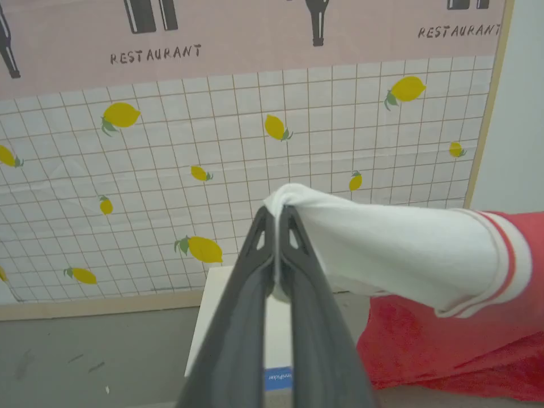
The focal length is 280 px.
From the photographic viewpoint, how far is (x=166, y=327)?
30.35 inches

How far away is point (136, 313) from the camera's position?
2.687 feet

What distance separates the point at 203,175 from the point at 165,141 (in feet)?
0.360

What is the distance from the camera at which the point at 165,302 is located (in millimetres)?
811

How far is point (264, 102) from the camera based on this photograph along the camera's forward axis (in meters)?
0.565

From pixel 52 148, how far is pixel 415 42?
785 millimetres

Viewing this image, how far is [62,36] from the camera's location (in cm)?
47.9

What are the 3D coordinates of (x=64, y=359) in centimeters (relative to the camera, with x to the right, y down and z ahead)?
(-54.9, 41.2, 71.1)

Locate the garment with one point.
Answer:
[416,250]

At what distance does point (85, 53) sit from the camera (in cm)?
49.6

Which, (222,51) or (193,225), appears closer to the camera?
(222,51)

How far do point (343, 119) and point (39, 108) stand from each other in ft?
2.070

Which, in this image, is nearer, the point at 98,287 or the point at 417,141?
the point at 417,141

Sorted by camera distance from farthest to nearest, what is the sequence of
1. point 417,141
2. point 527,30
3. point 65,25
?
point 527,30 → point 417,141 → point 65,25

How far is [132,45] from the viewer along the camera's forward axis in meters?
0.497

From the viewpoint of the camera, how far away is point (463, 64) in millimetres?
557

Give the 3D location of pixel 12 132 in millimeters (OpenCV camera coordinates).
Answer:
(-549, -152, 552)

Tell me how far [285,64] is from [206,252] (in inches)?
19.35

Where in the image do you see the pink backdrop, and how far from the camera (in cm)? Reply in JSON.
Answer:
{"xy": [156, 54], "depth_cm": 50.7}
